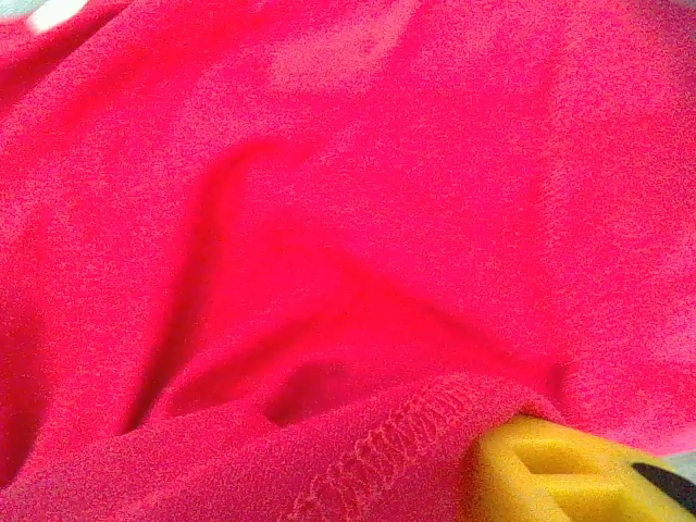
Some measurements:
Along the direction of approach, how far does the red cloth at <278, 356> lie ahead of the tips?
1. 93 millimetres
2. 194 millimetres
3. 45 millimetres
3

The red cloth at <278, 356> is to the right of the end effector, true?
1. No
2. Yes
1

